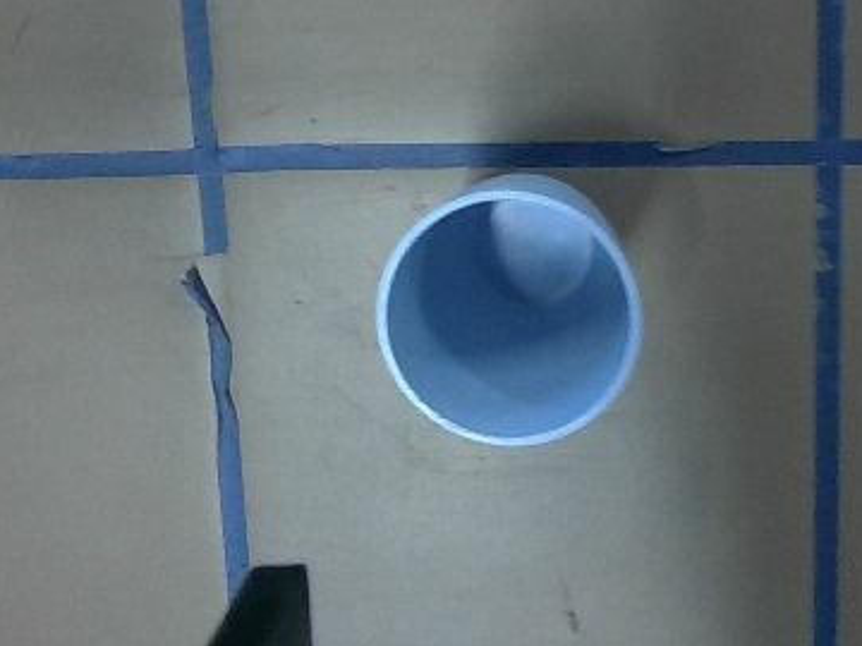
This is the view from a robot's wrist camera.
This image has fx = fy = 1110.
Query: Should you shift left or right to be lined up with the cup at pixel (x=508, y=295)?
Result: left
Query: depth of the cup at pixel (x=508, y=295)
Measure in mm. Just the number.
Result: 443
